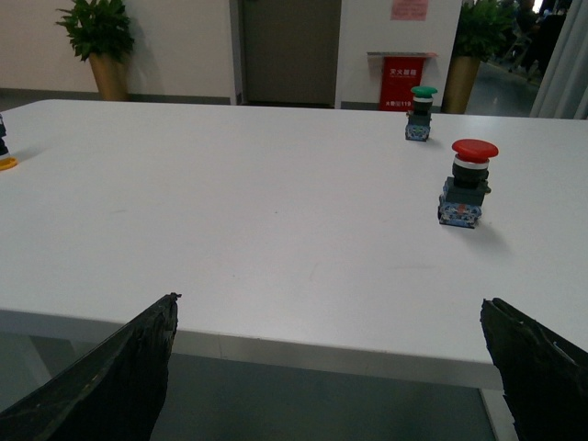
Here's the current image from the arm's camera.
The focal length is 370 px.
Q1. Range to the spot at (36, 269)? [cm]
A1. Roughly 28.7 centimeters.

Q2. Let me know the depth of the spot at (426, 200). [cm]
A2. Roughly 38.9 centimeters.

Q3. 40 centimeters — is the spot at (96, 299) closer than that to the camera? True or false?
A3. True.

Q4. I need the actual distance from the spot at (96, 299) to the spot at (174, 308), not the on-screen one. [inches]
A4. Roughly 7.7 inches.

